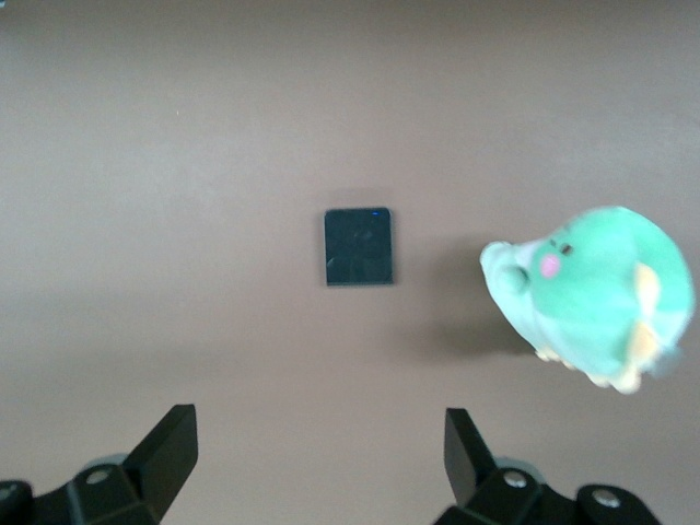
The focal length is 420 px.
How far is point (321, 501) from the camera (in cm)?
50.3
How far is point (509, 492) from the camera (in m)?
0.099
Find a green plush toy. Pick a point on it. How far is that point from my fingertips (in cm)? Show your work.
Where the fingertips would meet: pixel (324, 418), depth: about 16.4 cm
Green plush toy: pixel (598, 295), depth: about 28.5 cm
Ahead = object depth - fingertip depth = 28.5 - 16.4 = 12.1 cm
Right of the fingertips: about 17.8 cm
Down from the fingertips: about -3.8 cm
Total distance = sqrt(ahead^2 + right^2 + down^2) = sqrt(12.1^2 + 17.8^2 + (-3.8)^2) = 21.9 cm
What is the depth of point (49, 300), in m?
0.489
